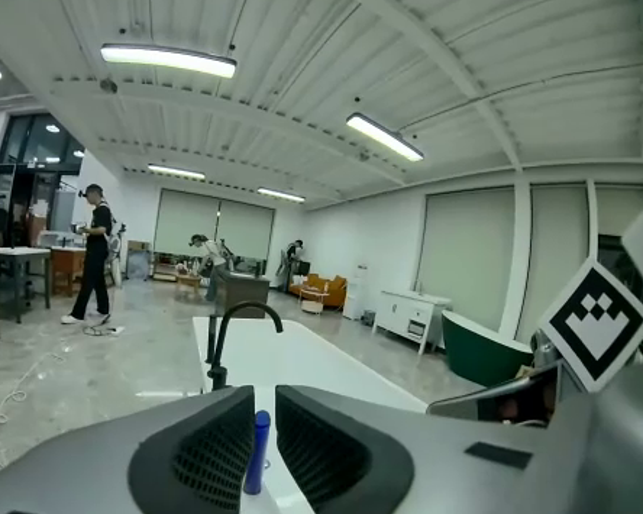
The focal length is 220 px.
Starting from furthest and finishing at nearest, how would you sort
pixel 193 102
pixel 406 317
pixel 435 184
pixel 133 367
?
pixel 435 184 → pixel 406 317 → pixel 193 102 → pixel 133 367

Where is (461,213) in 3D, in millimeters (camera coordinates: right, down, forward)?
(2270, -724, 3436)

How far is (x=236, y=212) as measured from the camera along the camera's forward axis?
16.425 feet

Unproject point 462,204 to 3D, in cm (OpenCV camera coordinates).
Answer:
(229.9, -86.2, 342.6)

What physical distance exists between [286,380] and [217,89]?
306.3cm

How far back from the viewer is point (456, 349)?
2429 mm

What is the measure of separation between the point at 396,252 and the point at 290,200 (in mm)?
2878

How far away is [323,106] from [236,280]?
2.296 metres

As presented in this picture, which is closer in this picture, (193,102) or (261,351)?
(261,351)

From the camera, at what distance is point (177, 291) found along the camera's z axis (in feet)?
12.669

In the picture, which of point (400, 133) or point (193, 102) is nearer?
point (193, 102)

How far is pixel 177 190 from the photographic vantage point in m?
4.293

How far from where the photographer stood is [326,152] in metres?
3.717

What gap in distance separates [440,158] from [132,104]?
4534 mm

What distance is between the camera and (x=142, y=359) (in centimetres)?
125.5

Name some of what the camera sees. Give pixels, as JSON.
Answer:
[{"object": "bottle", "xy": [258, 453]}]

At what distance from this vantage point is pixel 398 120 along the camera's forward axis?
2580mm

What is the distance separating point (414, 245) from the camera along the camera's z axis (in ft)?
13.048
